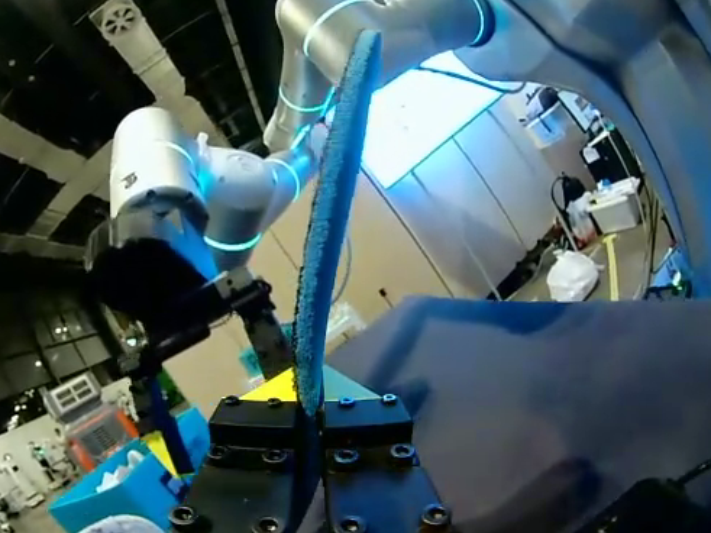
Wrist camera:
Q: Is distance camera to the spot at (510, 77) smaller than 0.2 metres? (Y/N)
A: N.
Q: Distance of the spot at (390, 183) from the lens (metres)? No need to be exact. Reply in plain English.
A: The photo places the spot at (390, 183) at a depth of 1.9 metres.
Q: Pick the nearer of the spot at (204, 377) and the spot at (229, 51). Reply in plain English.
A: Of the spot at (204, 377) and the spot at (229, 51), nearest the camera position is the spot at (204, 377).
